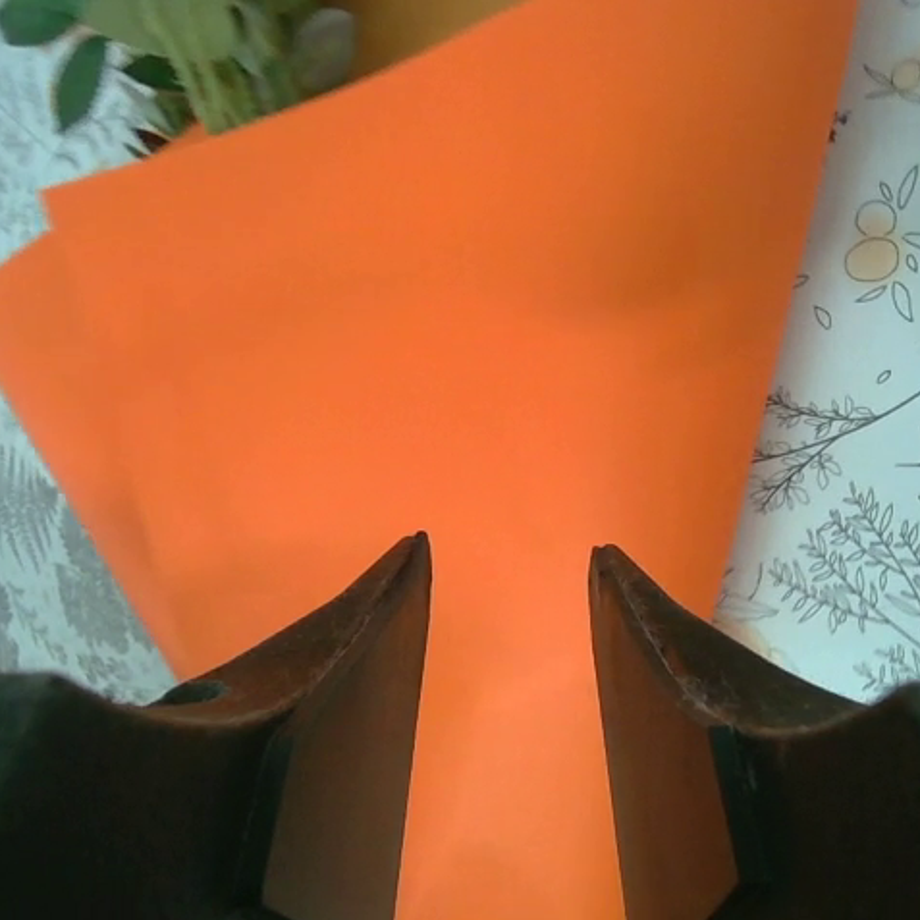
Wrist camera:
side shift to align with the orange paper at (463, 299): 1.4 centimeters to the left
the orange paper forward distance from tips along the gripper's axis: 9.5 centimeters
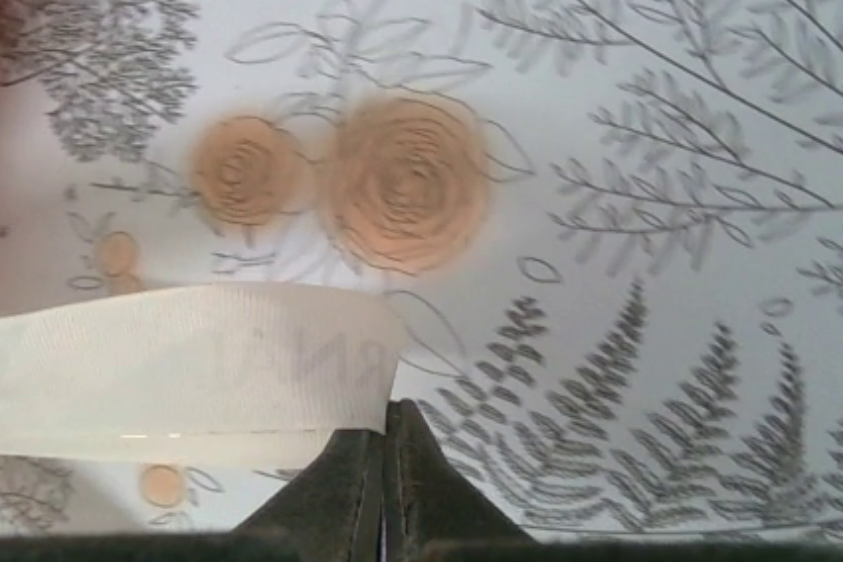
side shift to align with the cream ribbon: 2.5 centimeters to the left
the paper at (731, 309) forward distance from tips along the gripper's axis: 1.8 centimeters
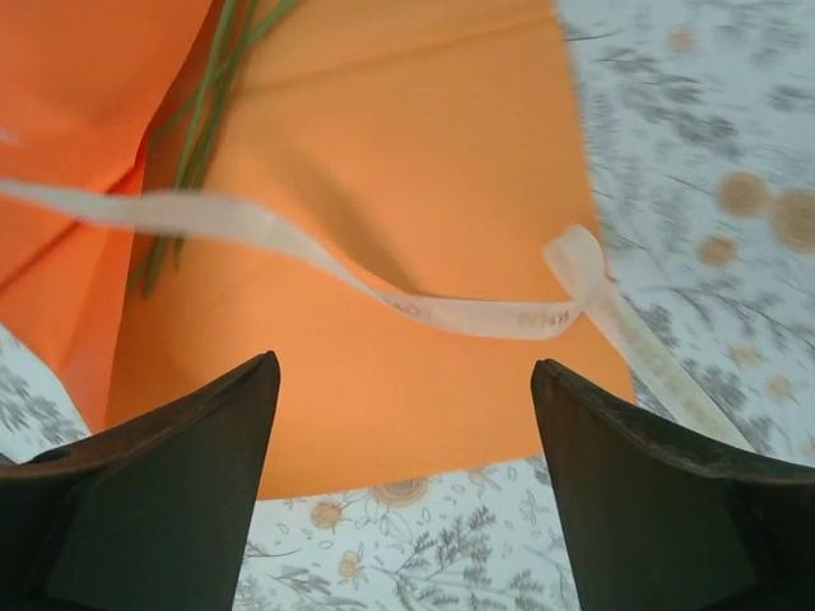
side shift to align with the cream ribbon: 14.1 centimeters to the left
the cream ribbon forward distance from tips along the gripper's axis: 18.6 centimeters
